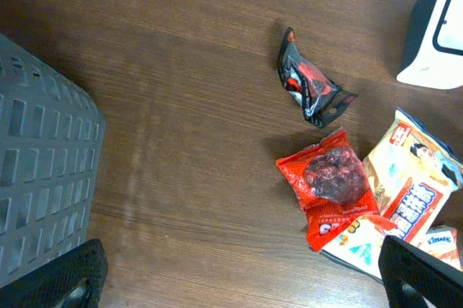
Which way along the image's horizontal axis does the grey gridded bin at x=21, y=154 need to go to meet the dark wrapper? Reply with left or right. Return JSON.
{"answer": "right"}
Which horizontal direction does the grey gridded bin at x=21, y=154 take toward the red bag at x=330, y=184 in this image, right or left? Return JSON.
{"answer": "right"}
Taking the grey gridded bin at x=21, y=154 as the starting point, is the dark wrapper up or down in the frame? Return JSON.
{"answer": "up"}
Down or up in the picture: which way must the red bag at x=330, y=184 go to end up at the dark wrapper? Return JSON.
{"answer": "up"}
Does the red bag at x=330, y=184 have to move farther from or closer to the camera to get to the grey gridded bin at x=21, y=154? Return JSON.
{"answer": "closer"}
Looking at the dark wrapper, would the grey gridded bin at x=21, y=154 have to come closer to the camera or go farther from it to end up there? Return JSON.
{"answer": "farther"}
